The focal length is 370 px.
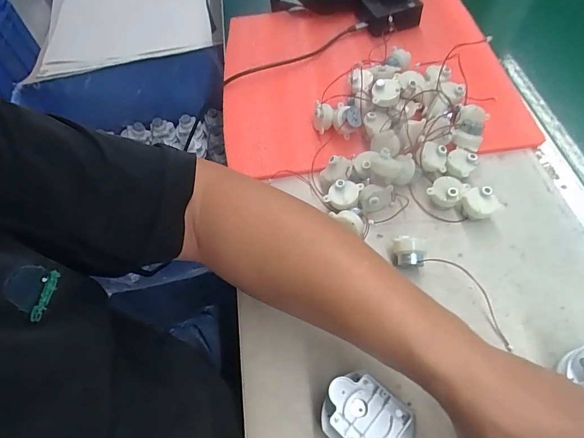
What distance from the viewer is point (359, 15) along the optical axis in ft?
1.85

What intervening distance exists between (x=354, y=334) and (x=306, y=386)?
10.3 centimetres

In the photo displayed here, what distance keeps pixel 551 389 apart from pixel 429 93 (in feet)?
1.06

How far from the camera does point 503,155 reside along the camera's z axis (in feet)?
1.42

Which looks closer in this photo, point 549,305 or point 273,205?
point 273,205

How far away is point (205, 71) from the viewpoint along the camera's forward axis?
85.4 cm

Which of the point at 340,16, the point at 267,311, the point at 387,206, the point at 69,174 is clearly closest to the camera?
the point at 69,174

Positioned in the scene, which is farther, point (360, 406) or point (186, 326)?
point (186, 326)

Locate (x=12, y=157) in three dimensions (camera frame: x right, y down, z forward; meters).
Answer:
(-0.148, -0.033, 0.195)

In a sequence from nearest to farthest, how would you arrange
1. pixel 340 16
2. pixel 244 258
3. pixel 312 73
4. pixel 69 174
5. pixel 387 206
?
pixel 69 174
pixel 244 258
pixel 387 206
pixel 312 73
pixel 340 16

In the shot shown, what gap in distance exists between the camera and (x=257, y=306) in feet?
1.09

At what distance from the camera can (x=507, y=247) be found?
1.219ft

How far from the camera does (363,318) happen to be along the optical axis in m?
0.23

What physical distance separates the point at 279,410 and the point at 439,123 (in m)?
0.34

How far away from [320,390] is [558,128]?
1.413 ft

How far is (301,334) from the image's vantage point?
328 millimetres

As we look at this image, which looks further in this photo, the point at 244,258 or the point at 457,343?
the point at 244,258

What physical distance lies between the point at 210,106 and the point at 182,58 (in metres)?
0.12

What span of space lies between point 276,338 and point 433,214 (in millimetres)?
212

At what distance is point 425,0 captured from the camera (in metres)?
0.57

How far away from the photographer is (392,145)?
0.41 meters

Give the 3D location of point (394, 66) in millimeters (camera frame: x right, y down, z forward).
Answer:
(131, -195, 473)

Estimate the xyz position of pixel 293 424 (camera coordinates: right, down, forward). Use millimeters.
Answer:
(1, 170, 305)
